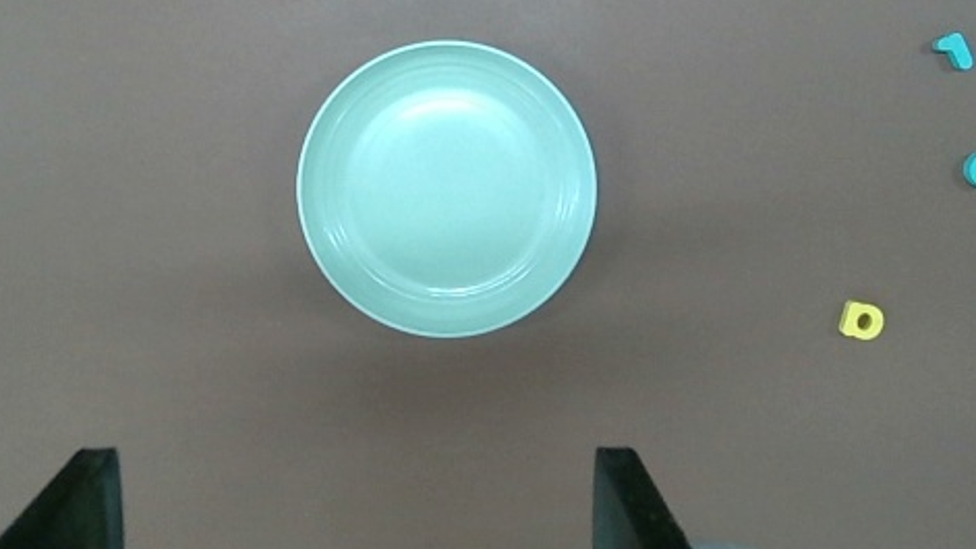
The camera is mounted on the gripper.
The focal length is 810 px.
Need the vertical delta between the gripper's pointing axis and the green plate located at (448, 179) in gripper coordinates.
=> Up: 0.7 in.
Along the direction of approach, how far does the green plate located at (448, 179) lie ahead of the tips?
=> 15.1 in.
Lateral offset, tool tip to the green plate located at (448, 179)?
=> Right: 1.4 in.
